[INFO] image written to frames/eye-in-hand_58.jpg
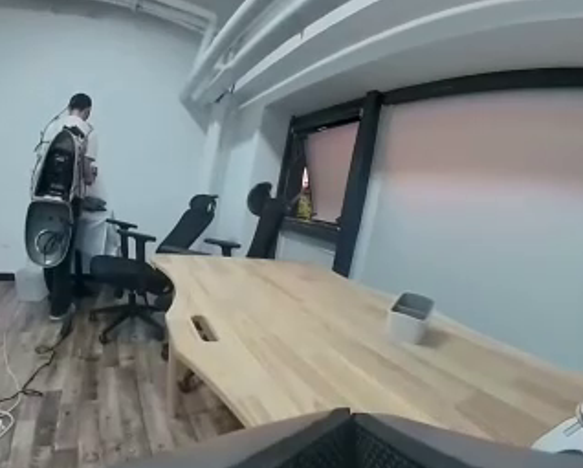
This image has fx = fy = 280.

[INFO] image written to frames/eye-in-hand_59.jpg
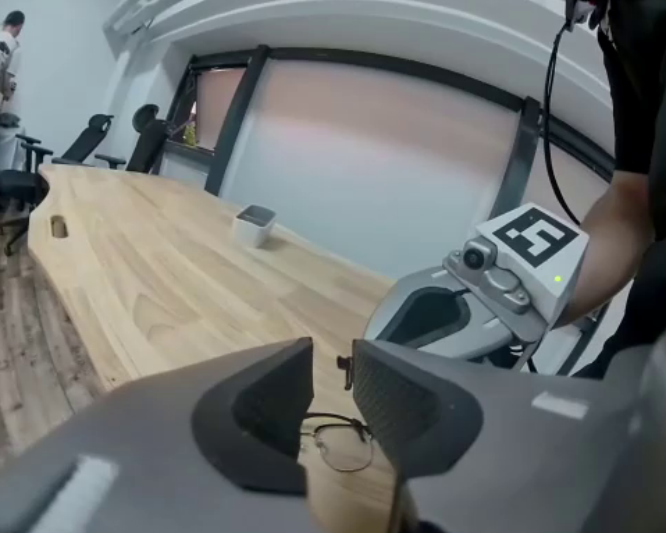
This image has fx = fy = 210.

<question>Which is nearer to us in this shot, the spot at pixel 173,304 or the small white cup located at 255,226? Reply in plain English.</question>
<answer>The spot at pixel 173,304 is the nearer one.</answer>
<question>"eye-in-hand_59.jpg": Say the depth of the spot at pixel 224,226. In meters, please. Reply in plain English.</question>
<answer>It's about 0.6 m away.</answer>
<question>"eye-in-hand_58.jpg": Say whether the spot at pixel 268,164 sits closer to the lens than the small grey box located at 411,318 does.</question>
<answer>No.</answer>
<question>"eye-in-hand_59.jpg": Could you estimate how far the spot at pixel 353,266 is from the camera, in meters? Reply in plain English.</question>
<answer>0.7 m from the camera.</answer>
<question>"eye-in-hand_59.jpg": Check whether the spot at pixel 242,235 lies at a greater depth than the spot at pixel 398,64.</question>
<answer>No.</answer>
